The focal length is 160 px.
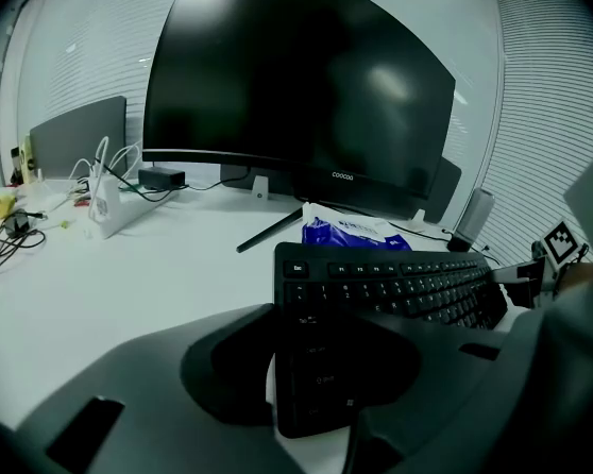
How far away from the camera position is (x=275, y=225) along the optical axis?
10.60 inches

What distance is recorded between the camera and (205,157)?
180 millimetres

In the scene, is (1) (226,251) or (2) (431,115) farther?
(2) (431,115)

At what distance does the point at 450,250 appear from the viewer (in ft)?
1.182

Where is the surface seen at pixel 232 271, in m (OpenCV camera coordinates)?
(-0.076, 0.041, 0.182)

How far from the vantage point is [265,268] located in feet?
0.653

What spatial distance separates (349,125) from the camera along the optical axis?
0.214 m

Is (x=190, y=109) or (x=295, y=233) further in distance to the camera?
(x=295, y=233)

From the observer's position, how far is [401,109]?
21.7cm

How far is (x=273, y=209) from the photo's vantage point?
341 millimetres

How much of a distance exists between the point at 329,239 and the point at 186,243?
20.2 cm

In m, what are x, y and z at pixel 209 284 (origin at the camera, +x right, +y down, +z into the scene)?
(-0.094, 0.052, 0.161)

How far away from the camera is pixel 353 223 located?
0.905 ft

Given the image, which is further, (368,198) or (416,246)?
(368,198)

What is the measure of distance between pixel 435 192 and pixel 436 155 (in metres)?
0.204

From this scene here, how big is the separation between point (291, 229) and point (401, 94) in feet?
1.106

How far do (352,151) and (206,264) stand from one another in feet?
0.906

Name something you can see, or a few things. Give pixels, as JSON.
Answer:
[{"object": "keyboard", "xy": [389, 288]}]
